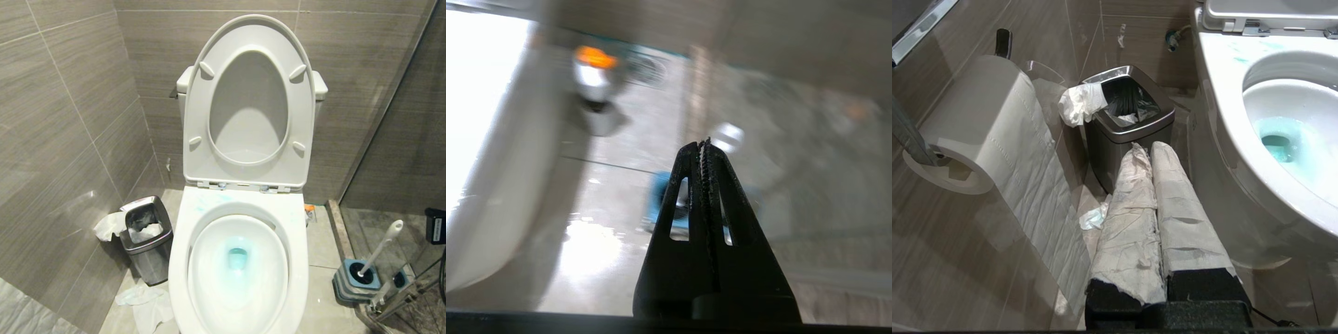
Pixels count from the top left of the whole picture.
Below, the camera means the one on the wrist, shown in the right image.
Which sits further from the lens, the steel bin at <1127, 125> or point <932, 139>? It would be the steel bin at <1127, 125>.
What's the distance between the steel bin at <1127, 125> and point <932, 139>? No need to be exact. That's roughly 49 centimeters.
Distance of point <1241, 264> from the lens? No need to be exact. It's roughly 75 centimeters from the lens.
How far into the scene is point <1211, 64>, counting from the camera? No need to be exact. Its depth is about 58 centimeters.
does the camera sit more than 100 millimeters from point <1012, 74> Yes
